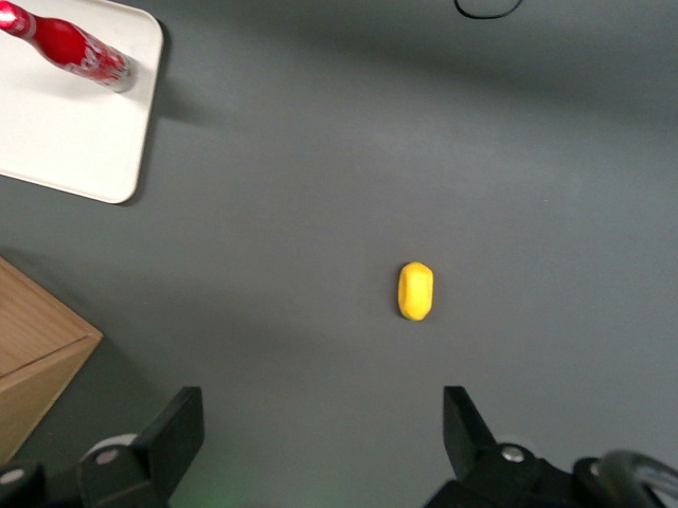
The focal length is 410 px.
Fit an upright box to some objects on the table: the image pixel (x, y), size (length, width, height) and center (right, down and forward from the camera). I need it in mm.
- yellow oblong object: [415, 280]; [77, 47, 47]; [106, 50, 577] mm

